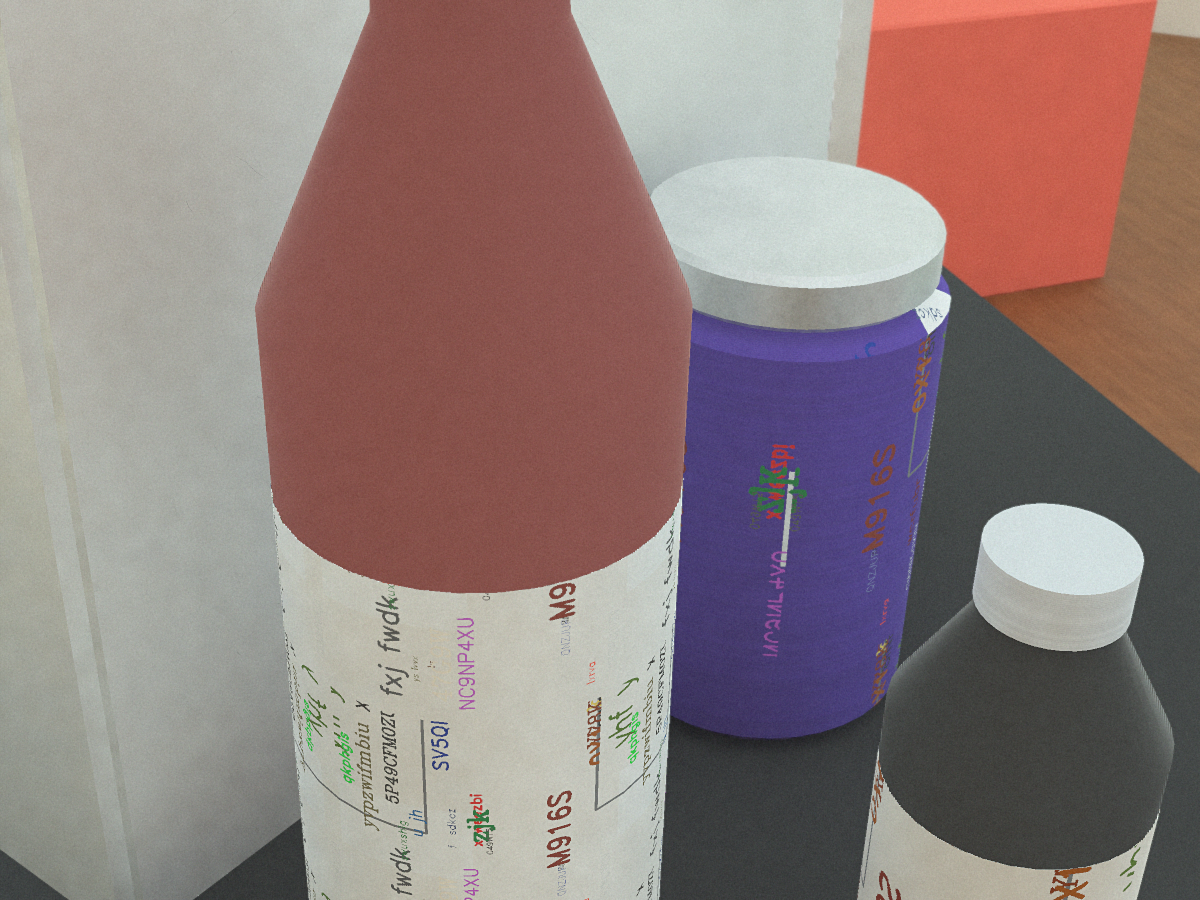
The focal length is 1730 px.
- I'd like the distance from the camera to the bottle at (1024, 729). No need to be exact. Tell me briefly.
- 13 inches from the camera.
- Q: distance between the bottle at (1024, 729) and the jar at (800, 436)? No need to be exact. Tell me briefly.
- Around 5 inches, point to point.
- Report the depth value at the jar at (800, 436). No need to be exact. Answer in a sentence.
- The camera is 17 inches from the jar at (800, 436).
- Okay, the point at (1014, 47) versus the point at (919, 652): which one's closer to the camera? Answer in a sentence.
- The point at (919, 652) is nearer the lens.
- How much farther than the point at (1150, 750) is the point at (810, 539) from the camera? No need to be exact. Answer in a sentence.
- My estimate is 4 inches.
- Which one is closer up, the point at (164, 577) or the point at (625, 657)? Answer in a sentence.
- The point at (625, 657) is nearer.
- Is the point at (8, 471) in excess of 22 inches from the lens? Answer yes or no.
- no
